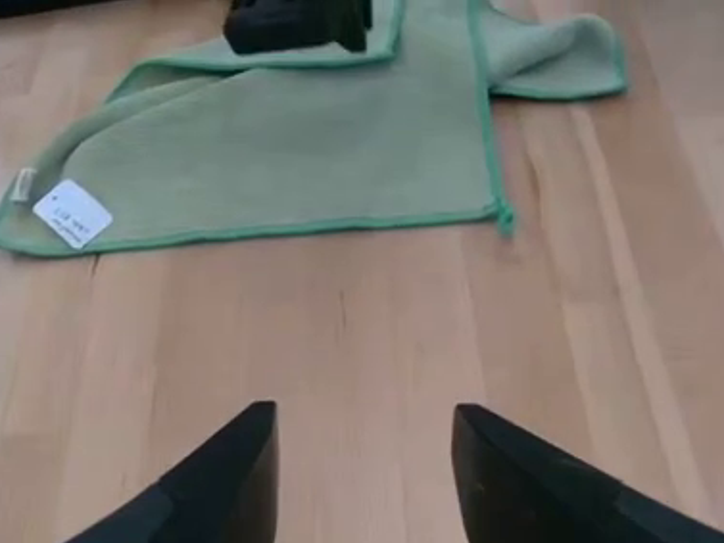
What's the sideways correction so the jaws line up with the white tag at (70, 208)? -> Roughly 17.3 cm to the left.
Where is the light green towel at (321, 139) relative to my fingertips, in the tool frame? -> Go 0.3 cm to the right, 3.6 cm up and 36.9 cm forward.
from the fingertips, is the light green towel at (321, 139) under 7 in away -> No
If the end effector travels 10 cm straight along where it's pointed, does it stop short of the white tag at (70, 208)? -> Yes
